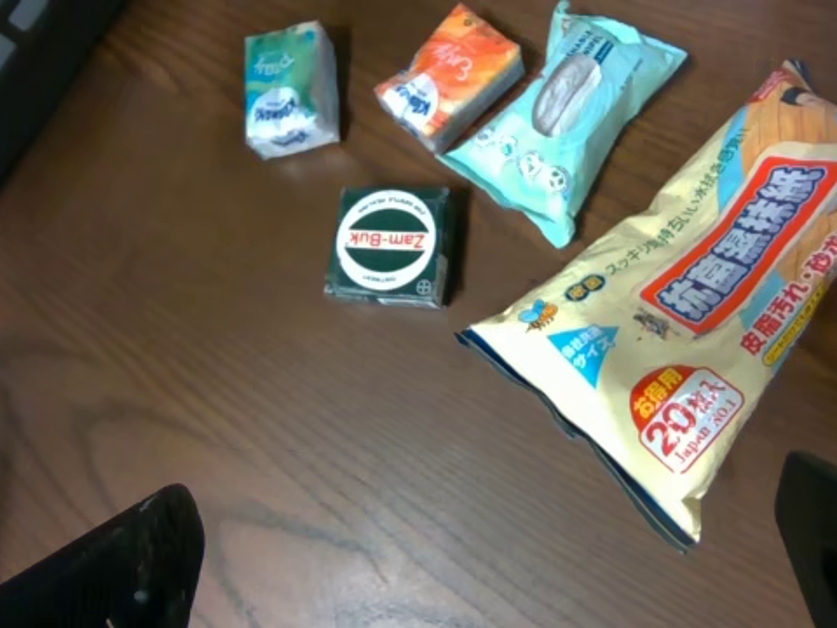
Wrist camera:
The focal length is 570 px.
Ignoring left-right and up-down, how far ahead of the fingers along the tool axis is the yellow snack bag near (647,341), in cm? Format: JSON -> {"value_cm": 13}
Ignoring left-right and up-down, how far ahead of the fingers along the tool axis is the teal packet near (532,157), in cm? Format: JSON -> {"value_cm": 22}
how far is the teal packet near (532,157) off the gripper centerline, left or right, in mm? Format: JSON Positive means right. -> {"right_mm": 30}
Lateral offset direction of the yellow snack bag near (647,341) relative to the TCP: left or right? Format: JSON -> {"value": "right"}
